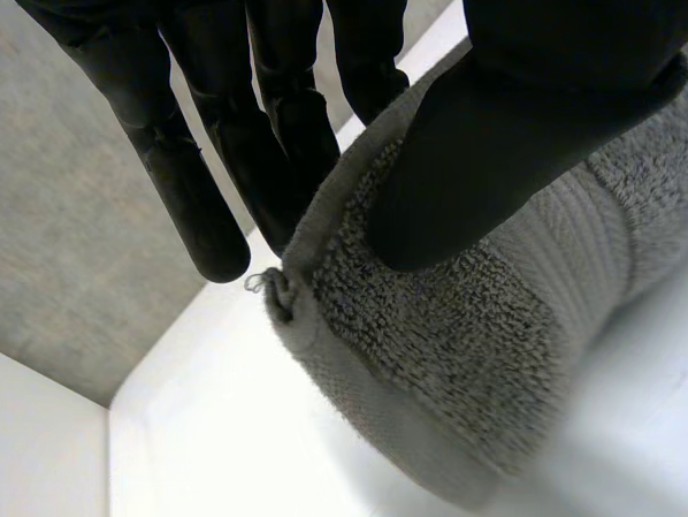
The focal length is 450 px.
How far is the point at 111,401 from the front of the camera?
0.681 m

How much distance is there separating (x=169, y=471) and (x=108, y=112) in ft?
1.559

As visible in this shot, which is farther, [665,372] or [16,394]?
[16,394]

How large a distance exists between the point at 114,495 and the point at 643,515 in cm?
48.7

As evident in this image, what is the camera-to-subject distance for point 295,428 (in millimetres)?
337

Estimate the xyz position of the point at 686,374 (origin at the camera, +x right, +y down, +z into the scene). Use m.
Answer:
(0.150, 0.051, 0.193)

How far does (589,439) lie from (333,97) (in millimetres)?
680

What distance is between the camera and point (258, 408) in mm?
385

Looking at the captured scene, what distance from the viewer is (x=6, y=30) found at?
1.833ft

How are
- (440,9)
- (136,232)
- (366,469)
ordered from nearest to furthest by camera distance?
1. (366,469)
2. (136,232)
3. (440,9)

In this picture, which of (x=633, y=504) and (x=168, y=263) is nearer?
(x=633, y=504)

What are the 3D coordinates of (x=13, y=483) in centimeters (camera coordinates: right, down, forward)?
(-31.0, 21.0, 41.9)

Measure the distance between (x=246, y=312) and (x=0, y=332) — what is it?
354 millimetres

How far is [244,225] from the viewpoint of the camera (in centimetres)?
72.9

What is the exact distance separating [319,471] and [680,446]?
0.201 meters

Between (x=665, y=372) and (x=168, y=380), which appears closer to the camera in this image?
(x=665, y=372)

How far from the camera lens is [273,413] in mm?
366

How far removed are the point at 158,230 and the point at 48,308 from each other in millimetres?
180

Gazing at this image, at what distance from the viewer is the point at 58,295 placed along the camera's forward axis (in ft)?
2.062

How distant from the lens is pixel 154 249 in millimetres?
676

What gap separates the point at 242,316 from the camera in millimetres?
537

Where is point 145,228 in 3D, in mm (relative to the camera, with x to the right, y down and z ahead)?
(-291, -44, 665)

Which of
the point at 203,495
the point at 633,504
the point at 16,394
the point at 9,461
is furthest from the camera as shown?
the point at 16,394
